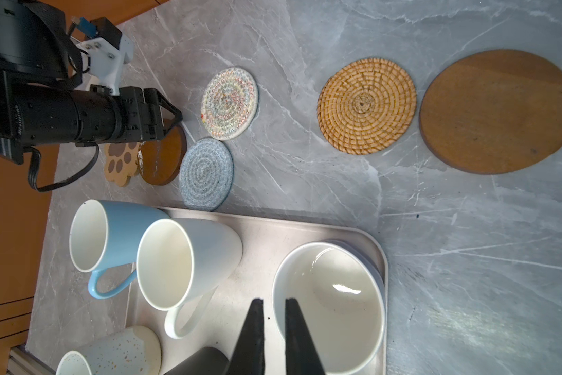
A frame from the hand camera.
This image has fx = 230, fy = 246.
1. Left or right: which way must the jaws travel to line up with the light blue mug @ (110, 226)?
left
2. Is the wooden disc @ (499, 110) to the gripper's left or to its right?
right
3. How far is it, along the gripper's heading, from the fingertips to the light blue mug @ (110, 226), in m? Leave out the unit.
0.160
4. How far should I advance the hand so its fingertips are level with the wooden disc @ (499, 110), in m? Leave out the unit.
0.147
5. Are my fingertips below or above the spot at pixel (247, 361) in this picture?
above
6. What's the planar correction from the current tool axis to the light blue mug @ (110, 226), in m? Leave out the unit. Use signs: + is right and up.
[-0.196, -0.081]
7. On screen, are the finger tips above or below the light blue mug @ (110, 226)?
below
